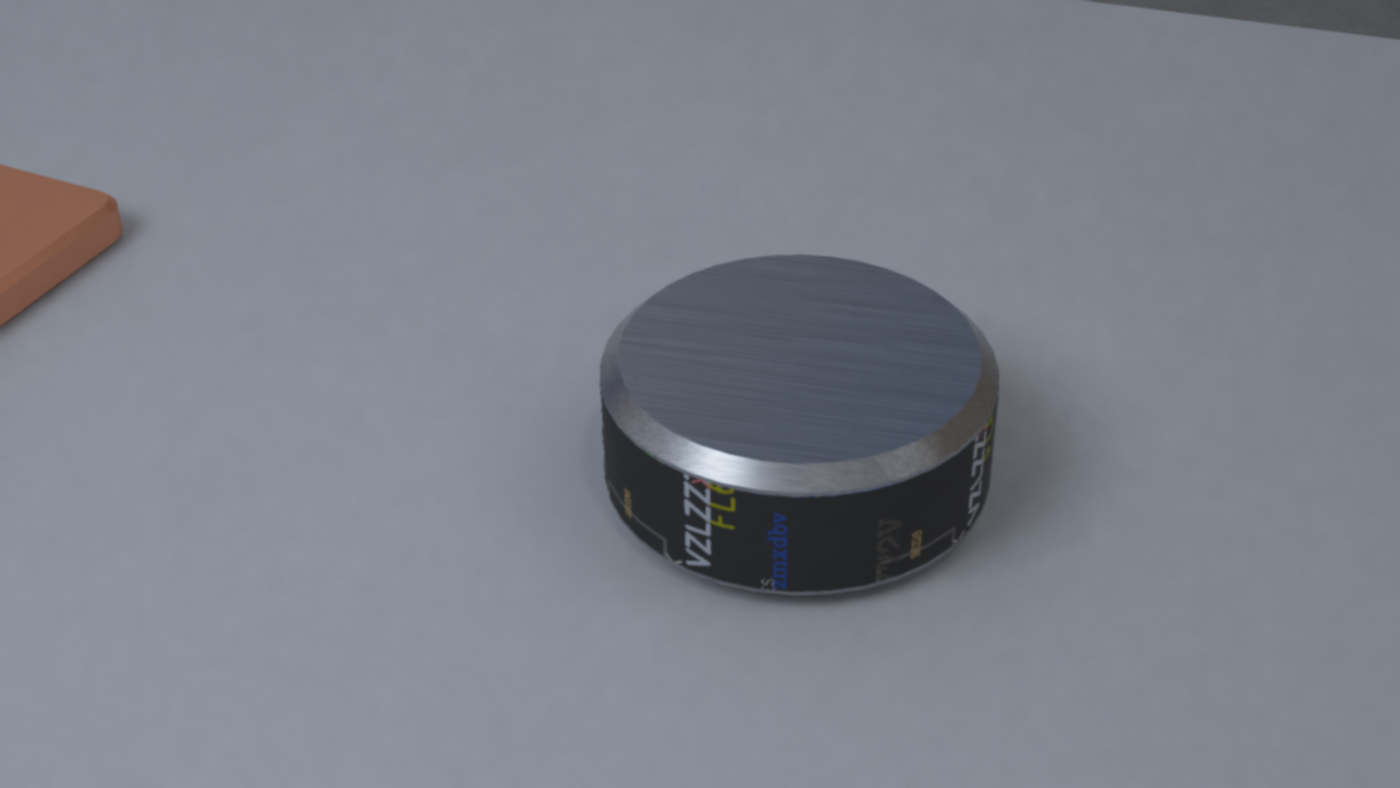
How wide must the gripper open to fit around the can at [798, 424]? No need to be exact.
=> 8 cm
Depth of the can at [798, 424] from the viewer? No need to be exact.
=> 39 cm
